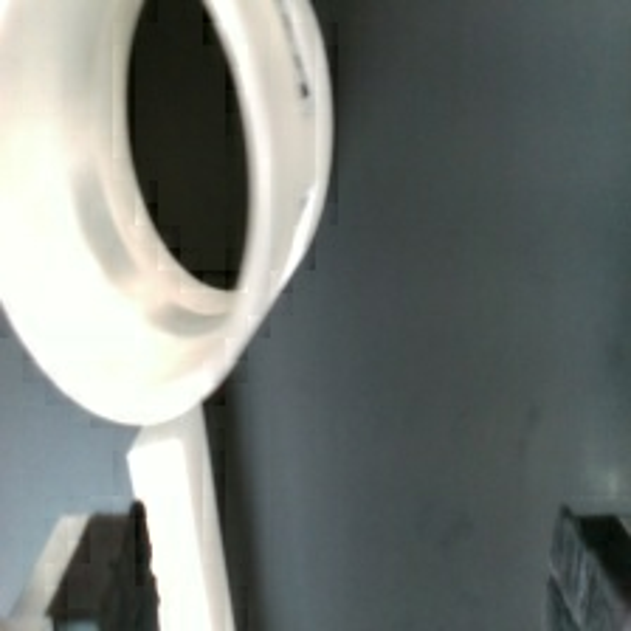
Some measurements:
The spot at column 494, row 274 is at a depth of 0.195 m.
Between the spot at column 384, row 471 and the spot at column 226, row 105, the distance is 0.116 m.
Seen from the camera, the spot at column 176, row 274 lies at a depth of 0.184 m.
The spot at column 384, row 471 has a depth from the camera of 0.209 m.
